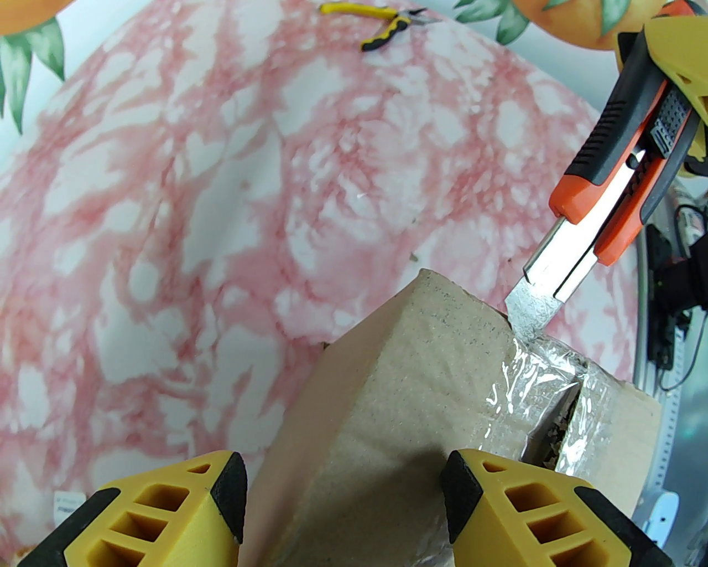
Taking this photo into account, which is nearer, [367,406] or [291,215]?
[367,406]

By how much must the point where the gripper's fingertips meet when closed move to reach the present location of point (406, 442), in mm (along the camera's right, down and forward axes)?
(21, -6, -4)

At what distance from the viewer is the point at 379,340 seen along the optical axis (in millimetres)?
100

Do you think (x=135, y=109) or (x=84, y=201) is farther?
(x=135, y=109)

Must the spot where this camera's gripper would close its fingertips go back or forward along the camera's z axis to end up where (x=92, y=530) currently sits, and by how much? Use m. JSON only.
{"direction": "back", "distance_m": 0.048}

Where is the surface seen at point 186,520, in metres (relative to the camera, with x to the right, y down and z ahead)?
(-0.030, 0.045, 0.055)

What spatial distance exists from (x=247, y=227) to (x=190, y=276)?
0.05 metres

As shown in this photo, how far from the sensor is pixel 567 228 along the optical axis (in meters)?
0.09

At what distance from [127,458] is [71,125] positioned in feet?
0.97

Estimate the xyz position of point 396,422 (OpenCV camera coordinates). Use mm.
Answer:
(13, 34, 88)

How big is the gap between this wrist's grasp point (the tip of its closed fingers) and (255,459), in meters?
0.15

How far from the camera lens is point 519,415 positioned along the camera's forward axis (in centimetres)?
9.6

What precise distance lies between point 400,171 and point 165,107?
0.716 ft

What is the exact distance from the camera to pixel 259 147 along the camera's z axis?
0.28 meters

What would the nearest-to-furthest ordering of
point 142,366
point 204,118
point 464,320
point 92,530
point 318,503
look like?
point 92,530
point 318,503
point 464,320
point 142,366
point 204,118

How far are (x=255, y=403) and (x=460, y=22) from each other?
22.63 inches

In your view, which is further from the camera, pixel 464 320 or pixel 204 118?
pixel 204 118

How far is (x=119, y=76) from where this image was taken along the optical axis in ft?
0.90

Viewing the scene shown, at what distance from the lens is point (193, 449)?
21.2cm

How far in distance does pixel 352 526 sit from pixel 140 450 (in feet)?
0.64

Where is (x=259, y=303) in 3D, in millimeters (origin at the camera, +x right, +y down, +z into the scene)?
(-58, 12, 248)

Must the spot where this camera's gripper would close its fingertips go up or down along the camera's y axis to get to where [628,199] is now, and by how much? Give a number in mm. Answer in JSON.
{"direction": "up", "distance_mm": 72}

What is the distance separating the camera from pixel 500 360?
3.87 inches

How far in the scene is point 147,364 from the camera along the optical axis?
0.723 ft

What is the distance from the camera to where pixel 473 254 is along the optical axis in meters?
0.29

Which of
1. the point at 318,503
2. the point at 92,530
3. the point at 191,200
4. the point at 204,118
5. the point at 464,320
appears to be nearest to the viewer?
the point at 92,530
